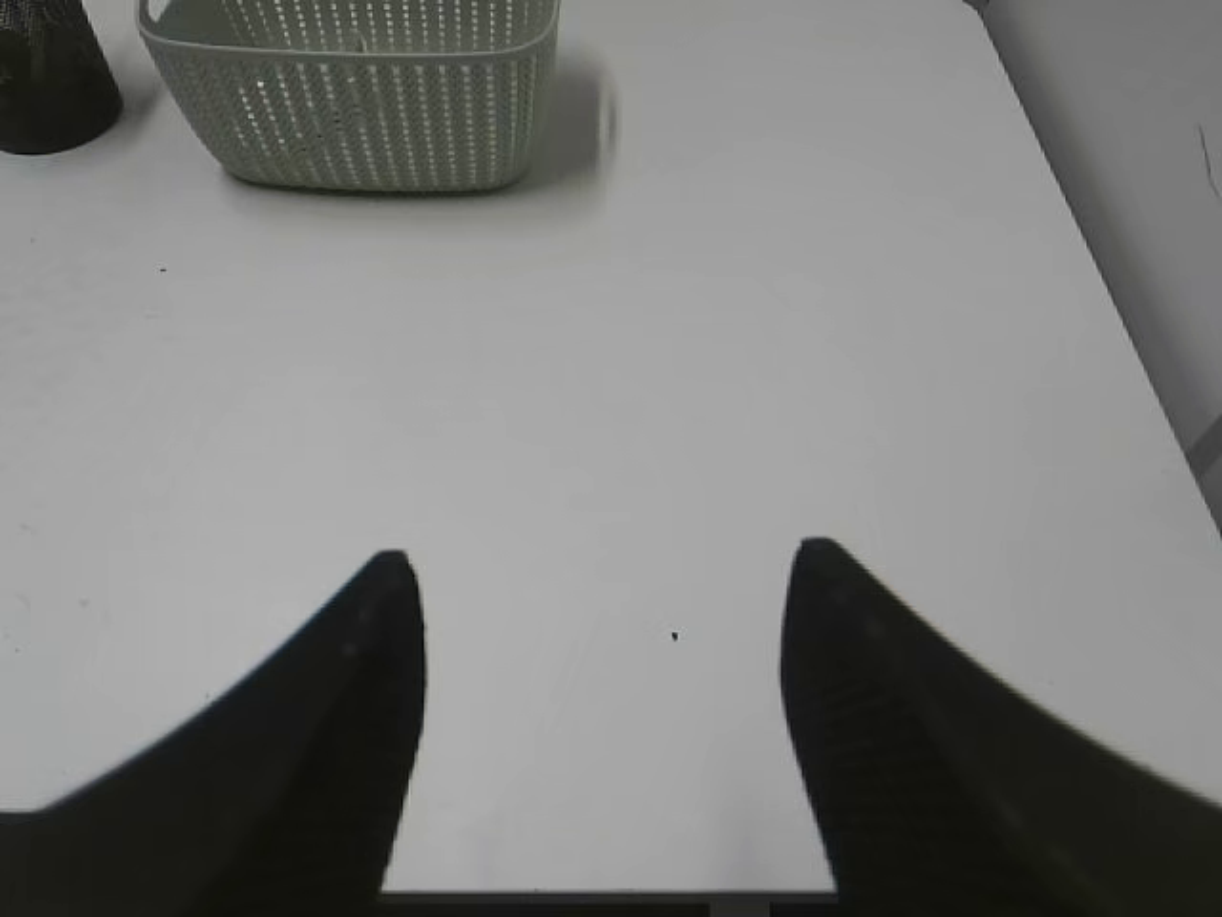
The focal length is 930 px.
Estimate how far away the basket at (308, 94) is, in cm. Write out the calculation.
Actual size: about 18.6 cm
Opposite edges: (174, 96), (547, 96)
Size in pixels = 547 - 174 = 373 px
Depth = focal length * actual size / size in pixels = 930 * 18.6 / 373 = 46.4 cm
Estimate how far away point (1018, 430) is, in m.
0.424
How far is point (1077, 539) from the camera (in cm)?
39.1
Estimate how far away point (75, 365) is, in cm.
43.8
